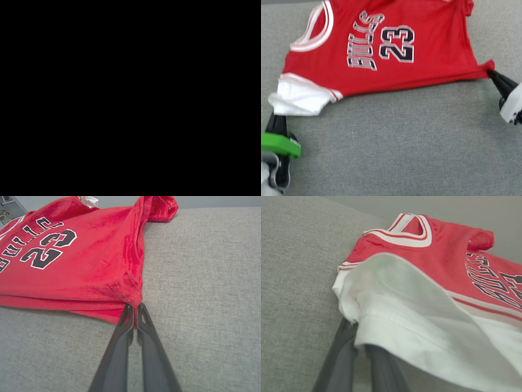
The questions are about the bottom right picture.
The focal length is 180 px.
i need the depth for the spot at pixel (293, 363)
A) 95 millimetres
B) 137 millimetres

A)

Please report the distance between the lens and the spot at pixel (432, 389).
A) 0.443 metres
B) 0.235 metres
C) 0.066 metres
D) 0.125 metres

D)

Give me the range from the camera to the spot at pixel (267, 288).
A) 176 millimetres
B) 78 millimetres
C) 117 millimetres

C)

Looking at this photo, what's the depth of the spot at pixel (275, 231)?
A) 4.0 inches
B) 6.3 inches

B)

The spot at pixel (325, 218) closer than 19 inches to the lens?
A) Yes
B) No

A)

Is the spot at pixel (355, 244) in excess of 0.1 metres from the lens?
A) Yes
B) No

A)

